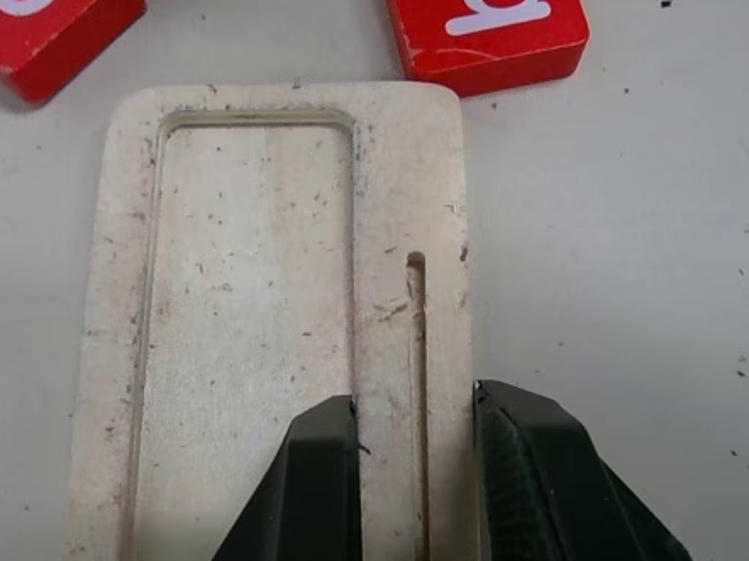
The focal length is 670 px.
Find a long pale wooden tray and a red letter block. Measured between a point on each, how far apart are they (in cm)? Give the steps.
Long pale wooden tray: pixel (280, 256), depth ≈ 11.1 cm
Red letter block: pixel (480, 31), depth ≈ 11.2 cm
Offset across the image ≈ 5.1 cm
Depth offset = 11.2 - 11.1 = 0.1 cm
Straight-line distance = √(offset across the image² + depth offset²) = √(5.1² + 0.1²) = 5.1 cm
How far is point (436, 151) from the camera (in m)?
0.11
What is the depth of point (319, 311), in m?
0.11
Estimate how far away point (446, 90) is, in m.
0.11
